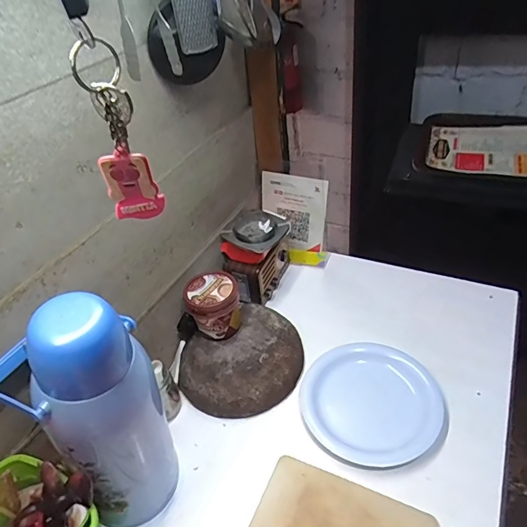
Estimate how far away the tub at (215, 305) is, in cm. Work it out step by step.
Endpoints: (214, 271), (214, 340)
Real size ≈ 12.2 cm
Apparent size = 340 - 271 = 69 px
Focal length ≈ 430 px
Distance from the camera = focal length × real size / apparent size = 430 × 12.2 / 69 = 76.0 cm
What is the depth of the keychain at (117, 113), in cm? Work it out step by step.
Endpoints: (84, 40), (144, 219)
Real size ≈ 10.1 cm
Apparent size = √((144 - 84)² + (219 - 40)²) = 189 px
Distance from the camera = focal length × real size / apparent size = 430 × 10.1 / 189 = 23.0 cm
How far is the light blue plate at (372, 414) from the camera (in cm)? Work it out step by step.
Endpoints: (299, 405), (446, 406)
Real size ≈ 24.2 cm
Apparent size = √((446 - 299)² + (406 - 405)²) = 147 px
Distance from the camera = focal length × real size / apparent size = 430 × 24.2 / 147 = 70.8 cm
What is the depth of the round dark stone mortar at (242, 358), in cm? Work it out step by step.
Endpoints: (180, 361), (304, 361)
Real size ≈ 22.3 cm
Apparent size = 304 - 180 = 124 px
Distance from the camera = focal length × real size / apparent size = 430 × 22.3 / 124 = 77.3 cm
